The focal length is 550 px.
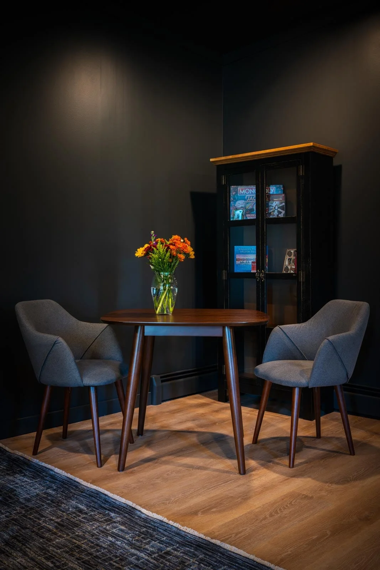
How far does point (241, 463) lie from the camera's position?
2.88 m

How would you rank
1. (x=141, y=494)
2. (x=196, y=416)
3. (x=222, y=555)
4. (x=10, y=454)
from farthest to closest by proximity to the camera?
(x=196, y=416), (x=10, y=454), (x=141, y=494), (x=222, y=555)

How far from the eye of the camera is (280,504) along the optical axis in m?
2.50

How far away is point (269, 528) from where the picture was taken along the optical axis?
2277 millimetres

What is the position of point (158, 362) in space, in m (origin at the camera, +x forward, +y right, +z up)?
(4.50, -0.26, -0.63)

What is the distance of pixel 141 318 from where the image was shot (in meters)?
3.07

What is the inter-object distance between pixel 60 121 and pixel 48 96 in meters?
0.18

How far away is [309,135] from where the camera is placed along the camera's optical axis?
14.4ft

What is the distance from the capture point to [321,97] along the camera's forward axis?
4312 millimetres

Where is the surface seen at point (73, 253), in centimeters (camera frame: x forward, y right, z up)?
(388, -82, 22)

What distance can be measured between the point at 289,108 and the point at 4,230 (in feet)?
8.23

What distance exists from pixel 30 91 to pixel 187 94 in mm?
1563

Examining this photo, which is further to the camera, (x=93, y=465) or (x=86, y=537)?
(x=93, y=465)

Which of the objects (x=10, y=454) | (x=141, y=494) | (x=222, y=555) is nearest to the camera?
(x=222, y=555)

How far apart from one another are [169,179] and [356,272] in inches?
66.5

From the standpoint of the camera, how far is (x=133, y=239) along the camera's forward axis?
430cm

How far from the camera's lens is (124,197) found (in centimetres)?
424

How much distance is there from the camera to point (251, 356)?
14.4 feet

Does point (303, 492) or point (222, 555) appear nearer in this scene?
point (222, 555)

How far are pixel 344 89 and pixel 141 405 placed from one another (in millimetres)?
2749

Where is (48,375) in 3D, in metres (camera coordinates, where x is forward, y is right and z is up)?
(3.07, -0.78, -0.50)

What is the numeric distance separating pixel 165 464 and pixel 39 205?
1868mm

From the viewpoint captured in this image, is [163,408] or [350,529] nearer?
[350,529]
